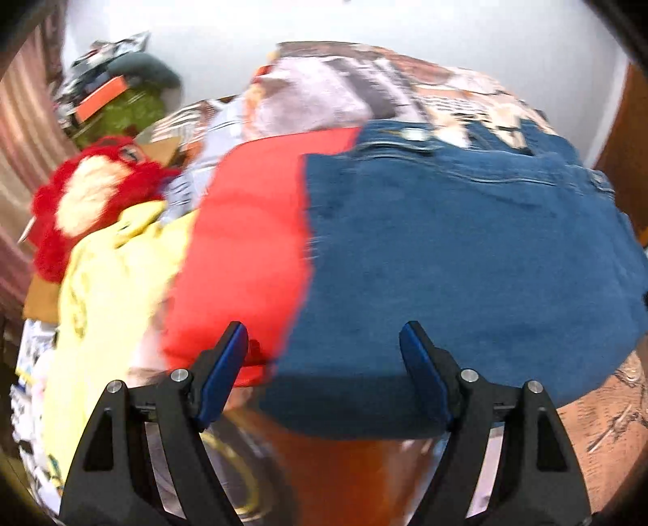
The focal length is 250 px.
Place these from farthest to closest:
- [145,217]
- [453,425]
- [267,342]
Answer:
[145,217], [267,342], [453,425]

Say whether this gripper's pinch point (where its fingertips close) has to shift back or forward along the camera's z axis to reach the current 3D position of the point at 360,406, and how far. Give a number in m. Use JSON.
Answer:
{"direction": "back", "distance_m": 0.023}

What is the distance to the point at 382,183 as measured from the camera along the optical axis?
156 millimetres

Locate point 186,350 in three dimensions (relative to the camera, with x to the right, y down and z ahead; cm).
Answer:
(-8.8, 5.7, 13.3)

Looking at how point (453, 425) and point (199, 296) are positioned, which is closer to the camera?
point (453, 425)

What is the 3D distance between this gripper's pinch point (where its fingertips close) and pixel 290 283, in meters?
0.030

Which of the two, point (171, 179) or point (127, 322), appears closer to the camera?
point (127, 322)

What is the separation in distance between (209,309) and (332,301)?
75 millimetres

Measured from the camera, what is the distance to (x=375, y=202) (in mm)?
153

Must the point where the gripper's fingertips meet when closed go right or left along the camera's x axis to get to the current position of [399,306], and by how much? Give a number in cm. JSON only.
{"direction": "right", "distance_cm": 4.1}

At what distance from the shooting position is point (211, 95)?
1070 mm

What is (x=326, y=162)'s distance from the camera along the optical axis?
7.07 inches

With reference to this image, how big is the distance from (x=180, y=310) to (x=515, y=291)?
21.9 centimetres

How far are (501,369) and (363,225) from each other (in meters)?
0.121

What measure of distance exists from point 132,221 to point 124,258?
11.2cm

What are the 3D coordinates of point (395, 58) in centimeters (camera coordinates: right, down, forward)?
(15.8, -45.3, 40.4)

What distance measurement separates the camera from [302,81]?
296 mm

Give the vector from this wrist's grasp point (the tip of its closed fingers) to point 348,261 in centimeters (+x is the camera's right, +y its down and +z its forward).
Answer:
(1.4, -3.4, 1.1)

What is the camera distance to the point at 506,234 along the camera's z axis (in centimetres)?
14.3

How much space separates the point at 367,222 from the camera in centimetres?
14.9

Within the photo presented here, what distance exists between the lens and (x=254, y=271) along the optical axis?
0.145m

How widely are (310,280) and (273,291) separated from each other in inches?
0.87

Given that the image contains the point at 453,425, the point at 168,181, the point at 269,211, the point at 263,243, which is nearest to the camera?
the point at 453,425

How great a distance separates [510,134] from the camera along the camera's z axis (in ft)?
0.969

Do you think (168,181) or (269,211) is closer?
(269,211)

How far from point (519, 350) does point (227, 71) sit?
4.906 feet

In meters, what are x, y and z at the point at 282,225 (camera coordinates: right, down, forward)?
(-0.029, -0.025, 0.170)
